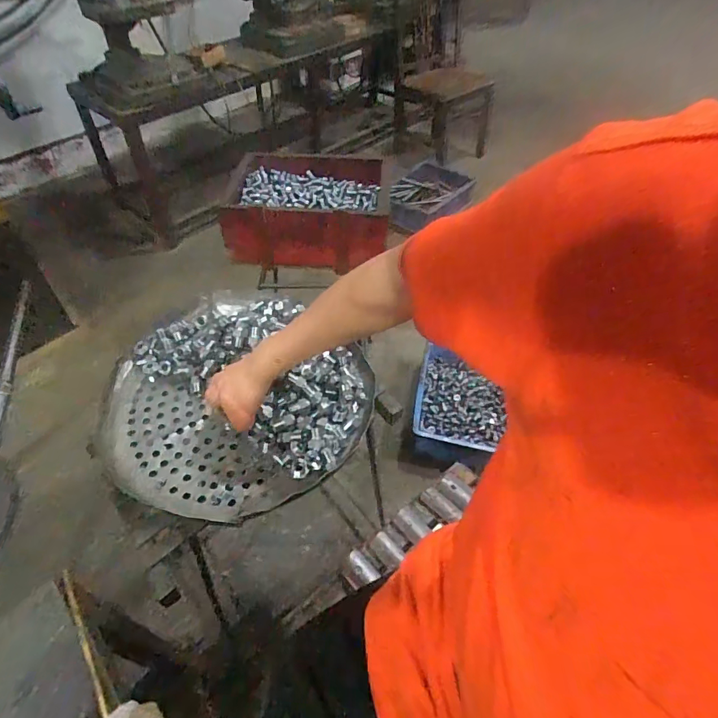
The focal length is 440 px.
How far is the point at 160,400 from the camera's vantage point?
2.160 feet

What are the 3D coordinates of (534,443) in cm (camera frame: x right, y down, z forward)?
(9.2, 4.4, 25.1)

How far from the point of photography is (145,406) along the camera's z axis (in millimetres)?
648

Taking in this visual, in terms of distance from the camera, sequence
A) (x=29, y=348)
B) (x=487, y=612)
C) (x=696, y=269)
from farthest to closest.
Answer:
1. (x=29, y=348)
2. (x=487, y=612)
3. (x=696, y=269)

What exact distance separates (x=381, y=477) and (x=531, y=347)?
1.12m

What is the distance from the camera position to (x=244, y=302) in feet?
2.51

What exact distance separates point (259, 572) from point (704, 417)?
1.22 meters

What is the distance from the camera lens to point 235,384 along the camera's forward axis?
20.55 inches

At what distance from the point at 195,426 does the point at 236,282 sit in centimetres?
164.3

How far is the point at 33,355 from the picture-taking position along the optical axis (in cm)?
155.4

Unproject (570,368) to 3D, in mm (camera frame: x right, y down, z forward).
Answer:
(97, 4, 216)

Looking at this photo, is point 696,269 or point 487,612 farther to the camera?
point 487,612

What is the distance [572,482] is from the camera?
21.9 cm

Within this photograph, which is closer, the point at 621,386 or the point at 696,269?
the point at 696,269

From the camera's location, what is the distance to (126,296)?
1846 mm

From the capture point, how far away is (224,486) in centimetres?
57.6

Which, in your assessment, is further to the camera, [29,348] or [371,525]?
[29,348]

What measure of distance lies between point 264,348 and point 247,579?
92.0 cm

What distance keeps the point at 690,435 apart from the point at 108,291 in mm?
2010

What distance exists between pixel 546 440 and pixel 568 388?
34mm

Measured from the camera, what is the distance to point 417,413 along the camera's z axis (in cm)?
146.2

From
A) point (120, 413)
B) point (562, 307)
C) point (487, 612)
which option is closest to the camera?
point (562, 307)

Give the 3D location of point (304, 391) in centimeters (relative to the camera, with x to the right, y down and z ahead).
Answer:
(-7.8, 4.4, 62.1)
